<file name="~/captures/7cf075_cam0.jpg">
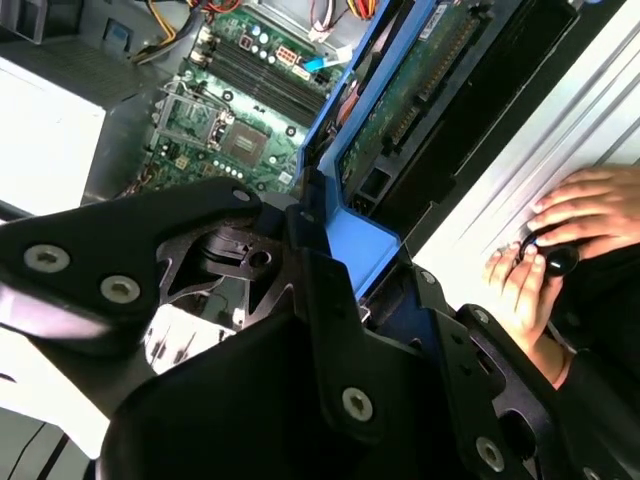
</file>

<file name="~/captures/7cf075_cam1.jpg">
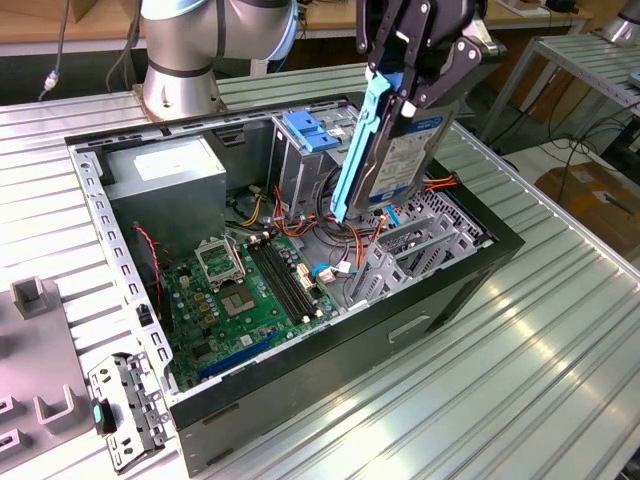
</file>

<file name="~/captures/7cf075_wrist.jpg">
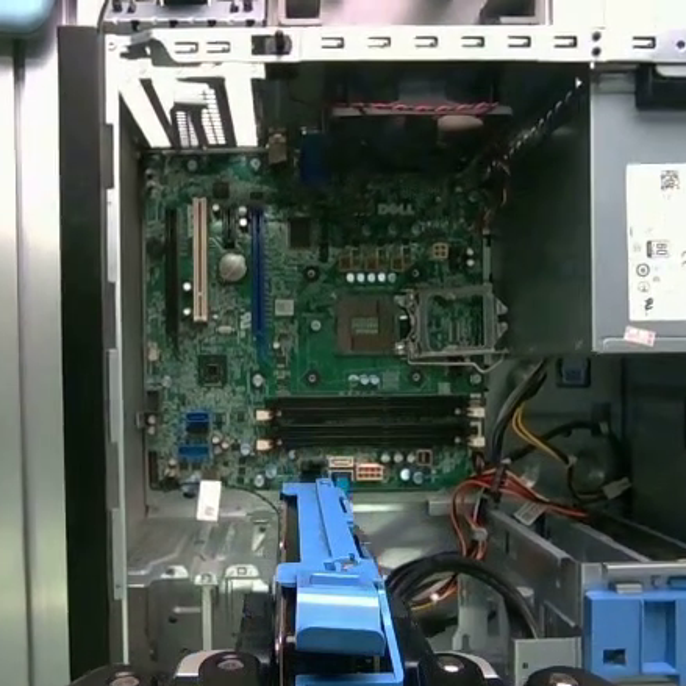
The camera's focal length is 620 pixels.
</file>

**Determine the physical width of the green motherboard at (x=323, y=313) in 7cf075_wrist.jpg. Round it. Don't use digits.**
Twenty-four centimetres.

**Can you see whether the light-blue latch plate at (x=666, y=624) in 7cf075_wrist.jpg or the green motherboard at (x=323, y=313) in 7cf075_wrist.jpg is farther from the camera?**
The green motherboard.

